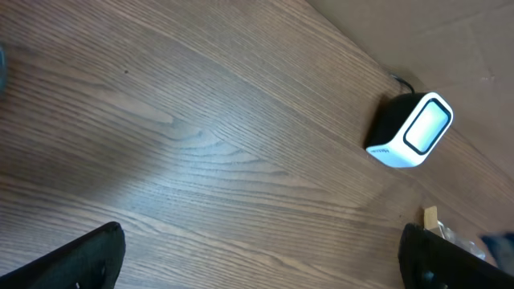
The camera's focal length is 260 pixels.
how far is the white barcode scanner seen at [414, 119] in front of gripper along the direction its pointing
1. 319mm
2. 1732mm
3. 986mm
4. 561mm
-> 1. 319mm
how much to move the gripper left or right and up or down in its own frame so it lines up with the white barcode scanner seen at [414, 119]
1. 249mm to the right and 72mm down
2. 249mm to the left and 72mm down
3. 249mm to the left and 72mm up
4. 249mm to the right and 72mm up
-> 1. 249mm to the right and 72mm down
